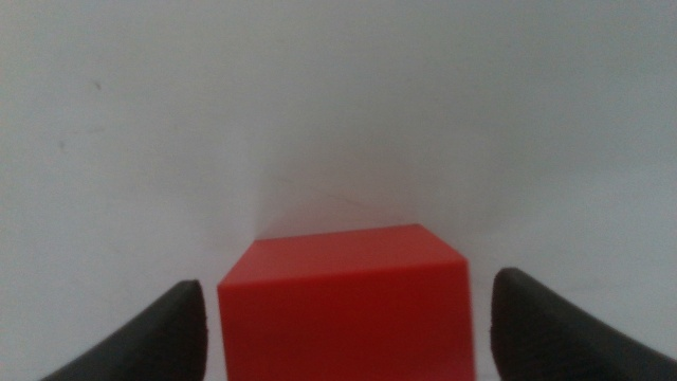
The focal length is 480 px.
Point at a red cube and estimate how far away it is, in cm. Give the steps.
Pixel: (343, 312)
Edges: (220, 303), (469, 303)
Apparent size = 469 - 220 = 249 px
Actual size ≈ 5.6 cm
Distance from the camera = focal length × actual size / apparent size = 480 × 5.6 / 249 = 10.8 cm
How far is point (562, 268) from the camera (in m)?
0.152
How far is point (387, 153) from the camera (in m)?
0.147
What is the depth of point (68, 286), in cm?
14.7
